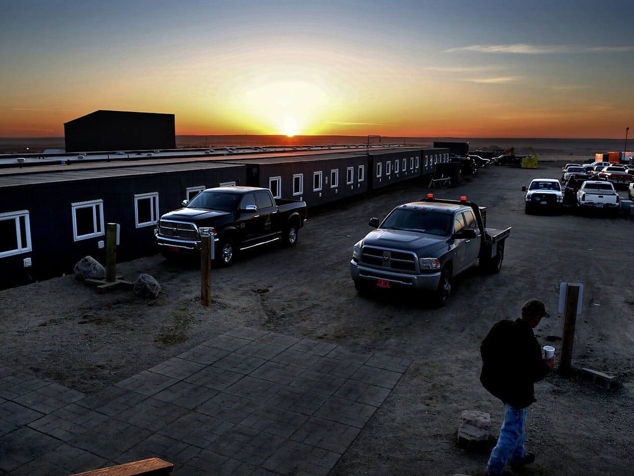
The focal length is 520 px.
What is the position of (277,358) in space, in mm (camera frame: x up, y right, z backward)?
(-2083, -687, -9039)

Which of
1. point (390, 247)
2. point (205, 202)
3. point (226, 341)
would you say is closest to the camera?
point (226, 341)

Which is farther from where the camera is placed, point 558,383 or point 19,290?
point 19,290

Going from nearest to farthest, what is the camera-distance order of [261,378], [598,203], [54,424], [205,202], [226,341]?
[54,424]
[261,378]
[226,341]
[205,202]
[598,203]

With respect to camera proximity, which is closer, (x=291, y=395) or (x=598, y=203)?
(x=291, y=395)

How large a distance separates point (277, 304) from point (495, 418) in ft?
20.0

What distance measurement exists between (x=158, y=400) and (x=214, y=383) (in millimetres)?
913

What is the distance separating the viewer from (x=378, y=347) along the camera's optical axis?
9.68 m

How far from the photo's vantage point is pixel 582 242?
20930 mm

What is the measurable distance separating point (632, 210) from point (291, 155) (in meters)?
20.3

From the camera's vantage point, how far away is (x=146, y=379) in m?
8.06

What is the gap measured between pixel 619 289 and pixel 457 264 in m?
4.95

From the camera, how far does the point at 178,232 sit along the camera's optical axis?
14.9m

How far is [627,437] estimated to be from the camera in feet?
22.1

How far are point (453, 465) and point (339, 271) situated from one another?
9538 mm

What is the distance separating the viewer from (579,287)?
844 centimetres

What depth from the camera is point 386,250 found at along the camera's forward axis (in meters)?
11.7

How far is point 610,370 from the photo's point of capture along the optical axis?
8.83m

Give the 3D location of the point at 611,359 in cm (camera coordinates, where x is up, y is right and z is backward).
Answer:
(-215, 522, -932)

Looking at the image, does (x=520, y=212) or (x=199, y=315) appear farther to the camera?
(x=520, y=212)

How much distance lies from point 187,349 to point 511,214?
23663mm

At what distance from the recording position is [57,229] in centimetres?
1424

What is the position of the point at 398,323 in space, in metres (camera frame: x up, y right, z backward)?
(-1.80, 1.70, -10.98)
